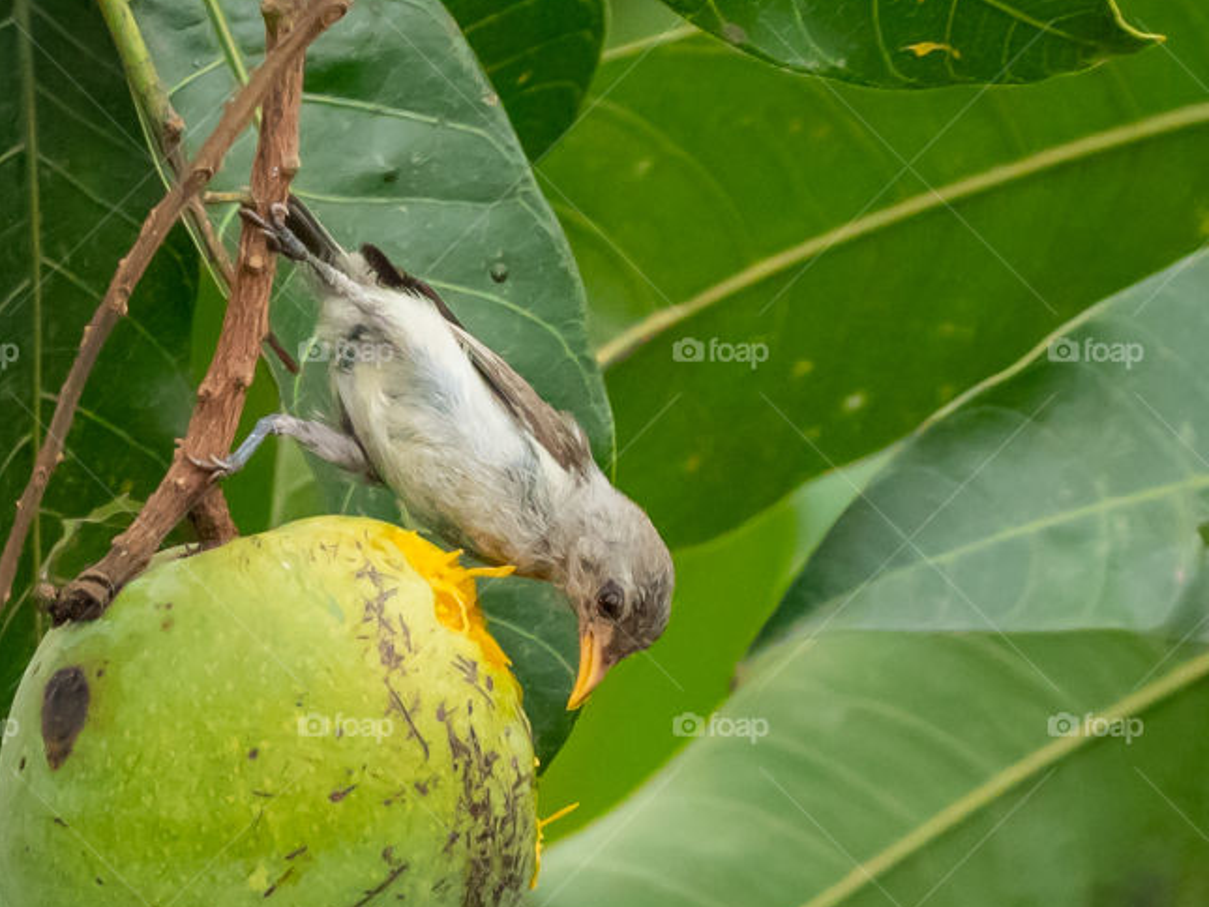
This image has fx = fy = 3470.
Please compare the small grey bird at [471, 445] and the green mango at [259, 832] and say which is nearer to the camera.
the green mango
What's the camera's distance to the mango leaf at [10, 375]?
20.8 inches
If I drew a straight line from the small grey bird at [471, 445] to the mango leaf at [10, 375], how long would it be?
3.0 inches
Guess how far pixel [1176, 535] is from the lens.
22.4 inches
Which of pixel [619, 184] and pixel [941, 27] is the camera farther from?
pixel [619, 184]
Compute the depth of pixel [6, 437] in camera coordinates.
20.7 inches
